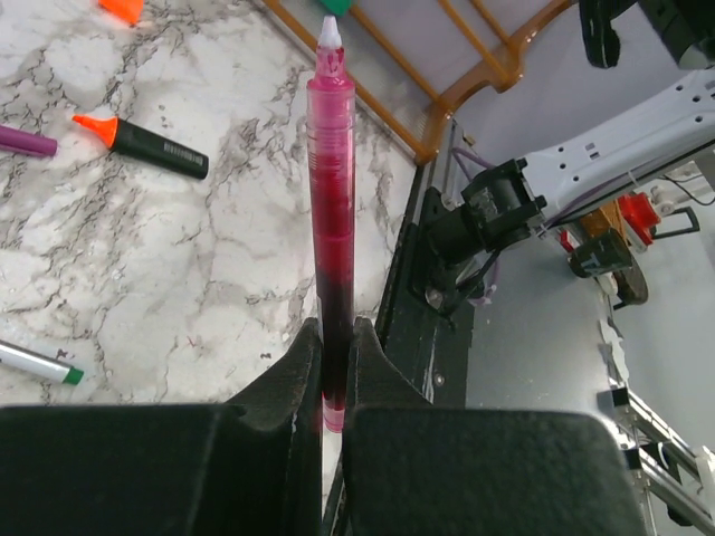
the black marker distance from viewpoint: 12.7 inches
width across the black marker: 0.9 inches
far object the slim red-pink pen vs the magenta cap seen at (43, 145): the magenta cap
